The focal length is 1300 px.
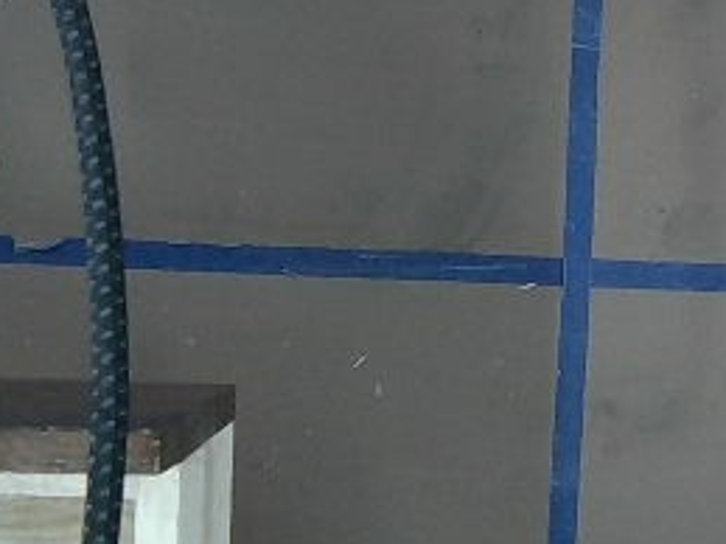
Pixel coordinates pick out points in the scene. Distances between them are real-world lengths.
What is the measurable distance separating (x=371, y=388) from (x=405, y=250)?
0.161 ft

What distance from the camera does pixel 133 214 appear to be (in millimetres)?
456

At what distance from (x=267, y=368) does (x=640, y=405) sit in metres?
0.13

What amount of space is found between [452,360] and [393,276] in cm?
3.5

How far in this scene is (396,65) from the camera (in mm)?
442

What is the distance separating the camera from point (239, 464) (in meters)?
0.46

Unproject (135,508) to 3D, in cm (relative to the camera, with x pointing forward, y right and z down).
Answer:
(30.9, -5.1, 5.4)

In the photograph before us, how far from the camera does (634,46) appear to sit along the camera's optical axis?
435 mm

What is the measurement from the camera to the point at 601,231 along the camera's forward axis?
44.2 cm

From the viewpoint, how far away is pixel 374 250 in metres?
0.45

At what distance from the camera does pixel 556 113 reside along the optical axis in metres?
0.44

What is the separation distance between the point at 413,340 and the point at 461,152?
0.07m

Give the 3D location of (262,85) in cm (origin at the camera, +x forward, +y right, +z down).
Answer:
(44.7, -3.3, -6.3)

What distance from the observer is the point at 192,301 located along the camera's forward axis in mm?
457

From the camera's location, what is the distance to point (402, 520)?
1.504ft

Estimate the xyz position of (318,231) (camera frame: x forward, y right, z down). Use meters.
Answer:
(0.451, -0.015, -0.014)
